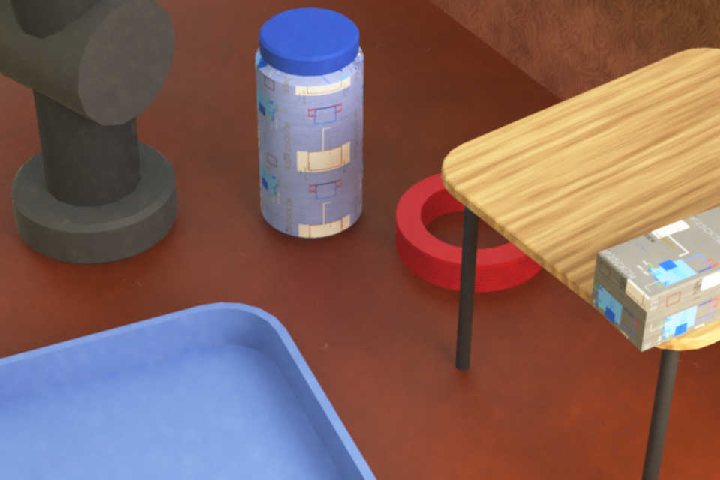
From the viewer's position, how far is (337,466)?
1.00 meters

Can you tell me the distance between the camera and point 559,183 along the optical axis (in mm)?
969

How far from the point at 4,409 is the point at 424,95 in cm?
45.9

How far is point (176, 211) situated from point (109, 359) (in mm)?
170

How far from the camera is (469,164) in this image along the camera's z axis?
3.227 ft

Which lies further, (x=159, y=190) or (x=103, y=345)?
(x=159, y=190)

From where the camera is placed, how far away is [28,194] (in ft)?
3.84

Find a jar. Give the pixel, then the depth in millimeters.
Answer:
(310, 122), 1119 millimeters

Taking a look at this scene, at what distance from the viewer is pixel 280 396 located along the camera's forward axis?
1.06 m

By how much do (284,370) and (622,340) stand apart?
0.747 feet

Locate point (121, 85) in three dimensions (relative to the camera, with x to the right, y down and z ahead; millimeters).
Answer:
(-157, -102, 1095)

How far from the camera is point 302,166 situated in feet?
3.75

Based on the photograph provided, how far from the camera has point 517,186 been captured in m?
0.97

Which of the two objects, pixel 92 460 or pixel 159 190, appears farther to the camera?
pixel 159 190

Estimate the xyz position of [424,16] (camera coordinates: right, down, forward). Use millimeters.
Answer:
(56, -193, 1434)

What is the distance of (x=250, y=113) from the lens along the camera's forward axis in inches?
51.75

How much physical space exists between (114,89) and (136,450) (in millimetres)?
241
